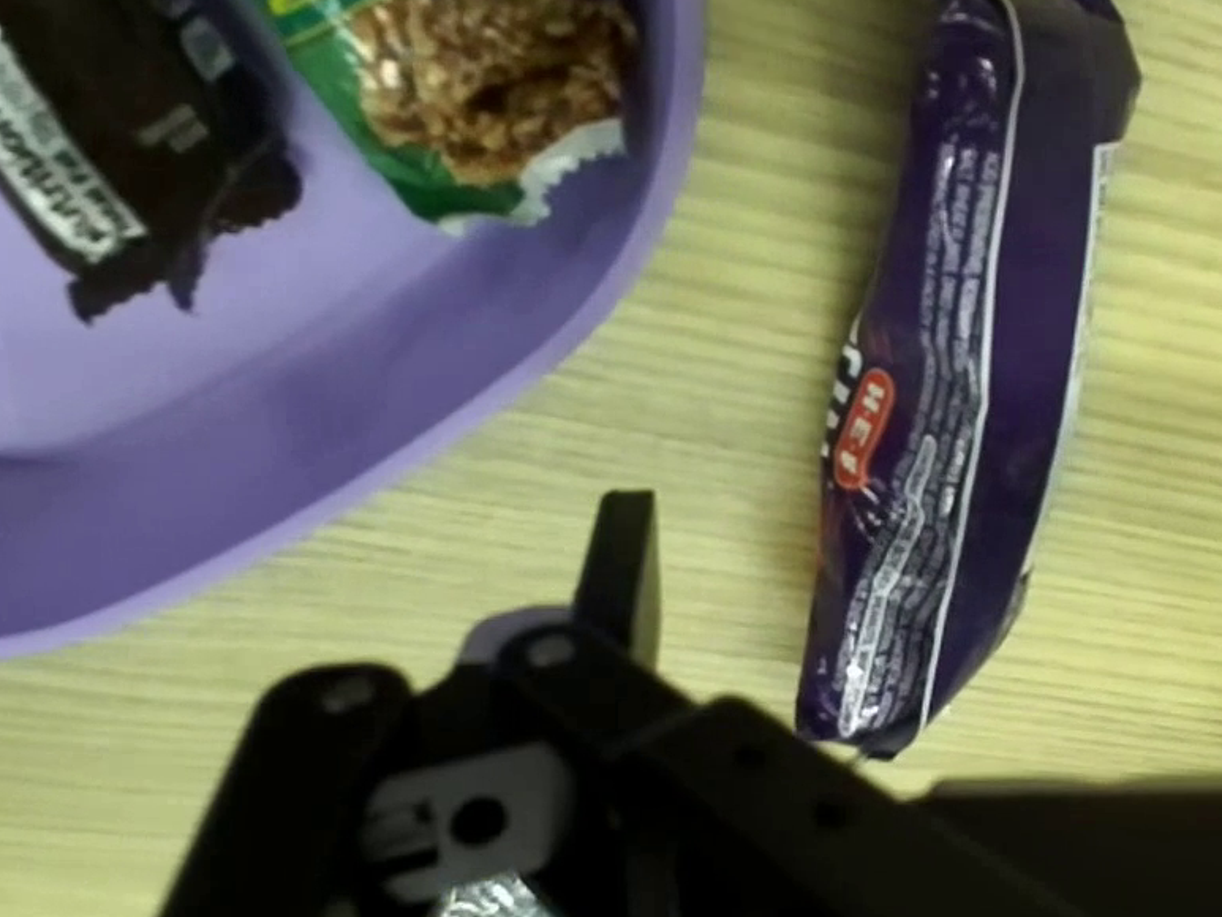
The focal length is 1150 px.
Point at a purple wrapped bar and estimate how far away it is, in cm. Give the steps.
Position in the image: (963, 366)
Endpoints: (848, 338), (1077, 384)
Span in the image = √((1077 - 848)² + (384 - 338)²) = 234 px
True span ≈ 3.6 cm
Distance = focal length × true span / span in the image = 1150 × 3.6 / 234 = 17.7 cm
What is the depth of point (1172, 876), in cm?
8.3
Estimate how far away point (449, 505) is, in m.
0.204
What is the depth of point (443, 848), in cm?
10.1
